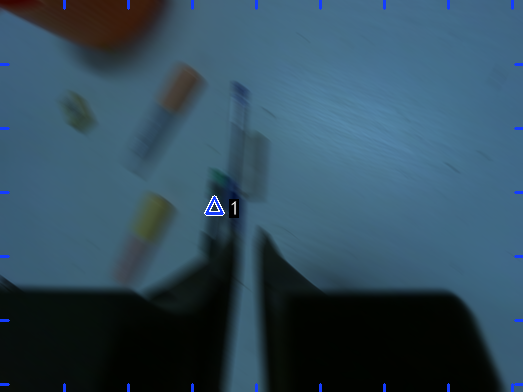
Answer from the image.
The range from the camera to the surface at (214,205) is 29.3 centimetres.
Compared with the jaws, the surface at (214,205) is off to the left.
